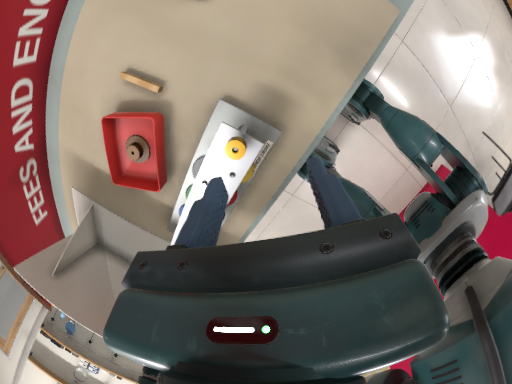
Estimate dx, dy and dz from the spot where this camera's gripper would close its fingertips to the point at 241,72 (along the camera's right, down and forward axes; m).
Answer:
(-0.027, -0.152, 0.081)

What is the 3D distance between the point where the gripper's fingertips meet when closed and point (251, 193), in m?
0.190

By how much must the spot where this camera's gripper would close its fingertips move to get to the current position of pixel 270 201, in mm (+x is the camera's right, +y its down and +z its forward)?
(19, 28, 211)

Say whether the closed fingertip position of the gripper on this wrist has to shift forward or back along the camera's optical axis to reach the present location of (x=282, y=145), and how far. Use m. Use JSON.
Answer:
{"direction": "forward", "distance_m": 0.138}

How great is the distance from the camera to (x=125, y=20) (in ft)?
0.572

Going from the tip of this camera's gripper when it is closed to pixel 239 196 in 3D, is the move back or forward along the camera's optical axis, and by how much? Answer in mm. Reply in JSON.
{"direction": "forward", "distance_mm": 176}

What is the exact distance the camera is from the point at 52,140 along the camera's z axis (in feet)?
0.969

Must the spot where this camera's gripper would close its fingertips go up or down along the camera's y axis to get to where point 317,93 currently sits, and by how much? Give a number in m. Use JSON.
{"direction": "up", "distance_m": 0.127}

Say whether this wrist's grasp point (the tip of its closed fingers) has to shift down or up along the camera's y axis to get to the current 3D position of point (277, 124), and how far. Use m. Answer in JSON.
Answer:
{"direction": "up", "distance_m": 0.087}

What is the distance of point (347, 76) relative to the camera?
22.5cm

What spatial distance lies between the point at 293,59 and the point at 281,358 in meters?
0.288

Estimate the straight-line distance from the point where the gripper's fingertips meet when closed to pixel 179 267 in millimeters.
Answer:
102

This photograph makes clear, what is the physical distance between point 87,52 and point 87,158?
0.725ft

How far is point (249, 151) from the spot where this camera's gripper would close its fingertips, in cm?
7.4

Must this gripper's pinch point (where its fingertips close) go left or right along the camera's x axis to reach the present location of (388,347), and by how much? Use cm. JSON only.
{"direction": "right", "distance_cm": 2.2}

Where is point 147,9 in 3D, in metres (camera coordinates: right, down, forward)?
(-0.161, -0.271, 0.170)

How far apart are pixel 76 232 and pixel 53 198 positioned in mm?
317

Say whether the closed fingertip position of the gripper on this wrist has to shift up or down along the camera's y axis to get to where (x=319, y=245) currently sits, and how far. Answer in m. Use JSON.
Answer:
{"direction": "down", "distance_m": 0.028}

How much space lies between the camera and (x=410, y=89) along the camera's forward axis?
803 mm

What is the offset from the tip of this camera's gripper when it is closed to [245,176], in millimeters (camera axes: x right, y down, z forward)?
(-21, -10, 105)
